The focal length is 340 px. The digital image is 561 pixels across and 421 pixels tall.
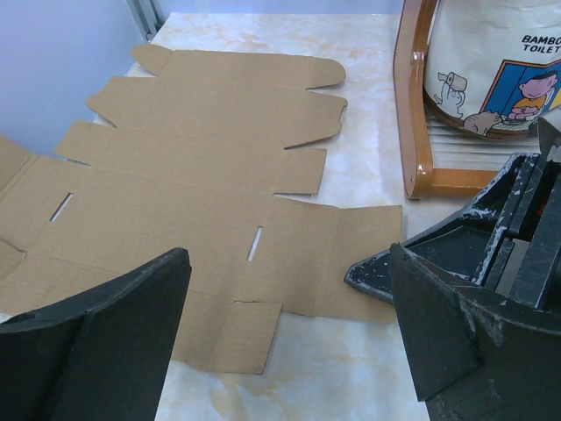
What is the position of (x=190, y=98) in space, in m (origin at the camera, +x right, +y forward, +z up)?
(-0.100, 0.361, 0.119)

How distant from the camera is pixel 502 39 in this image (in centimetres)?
20.7

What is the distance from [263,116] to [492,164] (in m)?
0.207

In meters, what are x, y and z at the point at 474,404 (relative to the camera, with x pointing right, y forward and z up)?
(0.045, 0.080, -0.046)

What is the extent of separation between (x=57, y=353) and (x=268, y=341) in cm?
16.4

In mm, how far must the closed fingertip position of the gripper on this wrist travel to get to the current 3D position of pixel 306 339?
92

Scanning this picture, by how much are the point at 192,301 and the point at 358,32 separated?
36.1cm

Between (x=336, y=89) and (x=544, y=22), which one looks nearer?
(x=544, y=22)

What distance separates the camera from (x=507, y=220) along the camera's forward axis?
164 millimetres

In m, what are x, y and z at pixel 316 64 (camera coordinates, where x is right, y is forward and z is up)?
(0.034, 0.375, 0.161)

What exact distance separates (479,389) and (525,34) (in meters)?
0.212

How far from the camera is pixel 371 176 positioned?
284mm

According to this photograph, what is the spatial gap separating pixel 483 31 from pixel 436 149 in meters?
0.100

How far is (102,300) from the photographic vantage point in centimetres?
8.7

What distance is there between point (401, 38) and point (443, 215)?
17.1 centimetres

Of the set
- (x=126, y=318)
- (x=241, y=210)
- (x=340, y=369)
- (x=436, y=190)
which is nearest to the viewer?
(x=126, y=318)

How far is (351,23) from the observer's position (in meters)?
0.420

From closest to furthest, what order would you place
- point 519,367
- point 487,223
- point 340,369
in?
point 519,367 < point 487,223 < point 340,369

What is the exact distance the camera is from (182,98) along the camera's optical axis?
14.26 inches

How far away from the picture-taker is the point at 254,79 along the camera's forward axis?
370mm

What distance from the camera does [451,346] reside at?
90 mm

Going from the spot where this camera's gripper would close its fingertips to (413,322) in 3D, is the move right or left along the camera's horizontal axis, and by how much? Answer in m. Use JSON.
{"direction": "right", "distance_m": 0.044}

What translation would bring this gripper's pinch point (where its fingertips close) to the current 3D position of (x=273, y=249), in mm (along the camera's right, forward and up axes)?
(-9, 103, -9)

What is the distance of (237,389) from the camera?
20.2 cm

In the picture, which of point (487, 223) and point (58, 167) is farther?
point (58, 167)

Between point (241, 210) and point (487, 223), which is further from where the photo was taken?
point (241, 210)

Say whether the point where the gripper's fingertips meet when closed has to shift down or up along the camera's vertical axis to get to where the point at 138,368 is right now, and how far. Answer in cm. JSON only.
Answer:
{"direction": "down", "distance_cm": 2.7}
